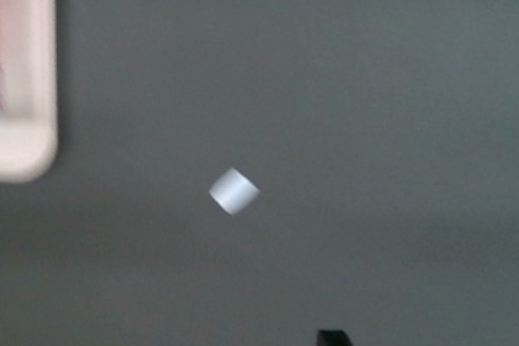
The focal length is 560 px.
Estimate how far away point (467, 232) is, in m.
0.44
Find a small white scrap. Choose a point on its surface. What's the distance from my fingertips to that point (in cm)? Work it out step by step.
Where the fingertips would meet: pixel (144, 341), depth ≈ 15.5 cm
Small white scrap: pixel (231, 190), depth ≈ 43.8 cm
Forward = object depth − fingertip depth = 43.8 − 15.5 = 28.3 cm
Right of the fingertips ≈ 4.9 cm
Down from the fingertips ≈ -2.1 cm
Distance = √(forward² + right² + down²) = √(28.3² + 4.9² + (-2.1)²) = 28.8 cm
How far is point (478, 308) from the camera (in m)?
0.46
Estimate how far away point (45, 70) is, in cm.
42.1
